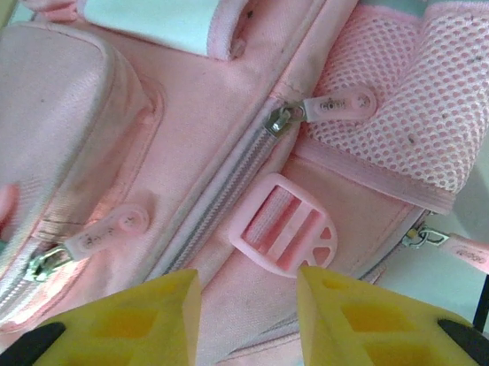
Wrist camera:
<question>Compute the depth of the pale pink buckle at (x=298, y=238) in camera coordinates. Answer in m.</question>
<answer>approx. 0.131 meters</answer>
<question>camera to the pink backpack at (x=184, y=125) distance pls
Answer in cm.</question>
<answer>approx. 14.4 centimeters</answer>
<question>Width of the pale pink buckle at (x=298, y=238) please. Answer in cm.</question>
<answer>approx. 4.0 centimeters</answer>
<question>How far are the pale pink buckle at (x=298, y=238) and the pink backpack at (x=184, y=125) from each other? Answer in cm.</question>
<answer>approx. 6.4 centimeters</answer>
